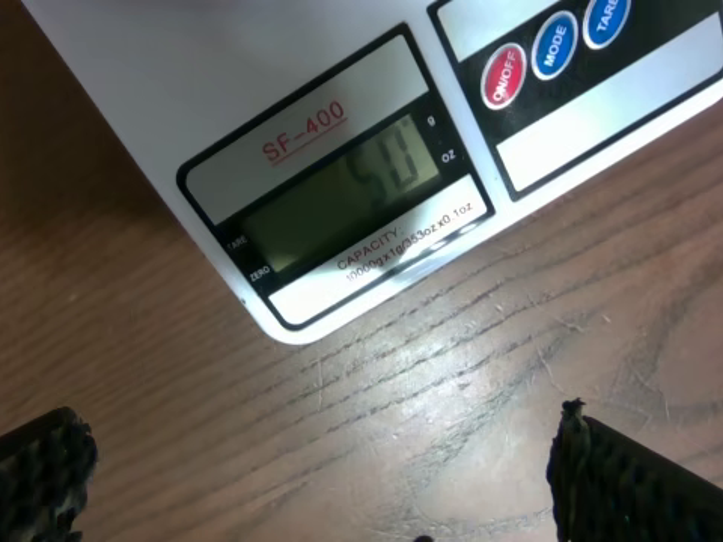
The real-world width of the display is close to 2.1 centimetres.
The overall length of the display works out to 5.2 centimetres.
The distance between the camera and the display comes out to 13.1 centimetres.
